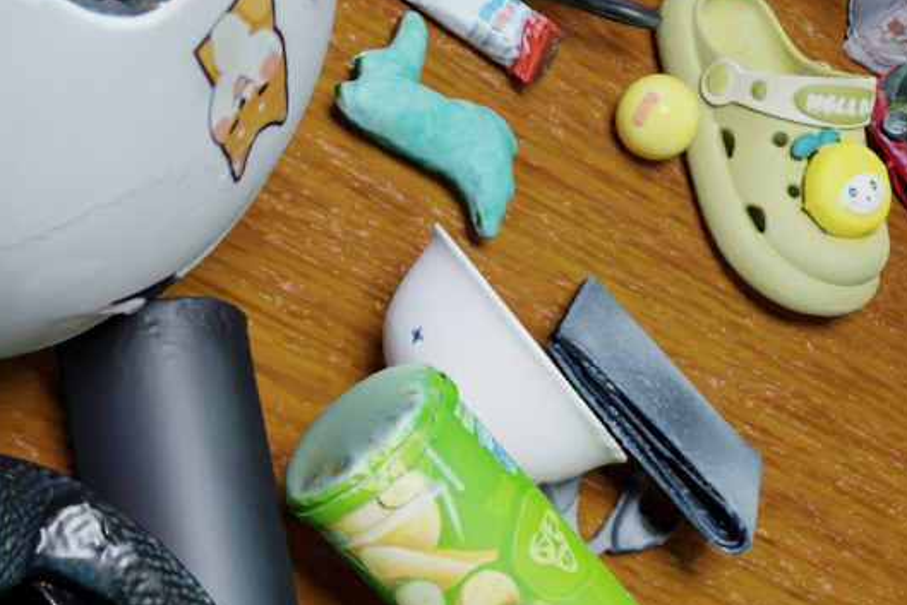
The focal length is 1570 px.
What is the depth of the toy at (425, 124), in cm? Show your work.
Opposite edges: (358, 54), (504, 216)
Physical size: about 9.6 cm
Apparent size = sqrt((504 - 358)^2 + (216 - 54)^2) = 218 px
Depth = focal length * physical size / apparent size = 1570 * 9.6 / 218 = 69.1 cm
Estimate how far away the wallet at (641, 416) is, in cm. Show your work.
Opposite edges: (595, 279), (655, 544)
Physical size: about 11.7 cm
Apparent size = sqrt((655 - 595)^2 + (544 - 279)^2) = 272 px
Depth = focal length * physical size / apparent size = 1570 * 11.7 / 272 = 67.5 cm
